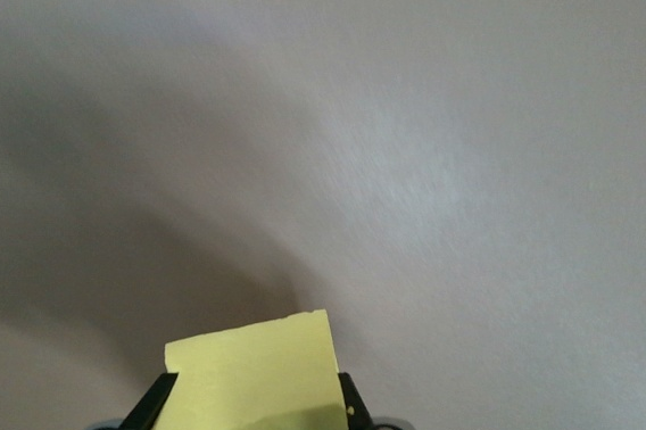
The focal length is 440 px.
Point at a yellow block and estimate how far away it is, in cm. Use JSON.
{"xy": [250, 427], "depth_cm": 11.7}
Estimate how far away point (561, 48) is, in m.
0.175
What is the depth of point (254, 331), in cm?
15.8
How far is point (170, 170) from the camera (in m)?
0.178
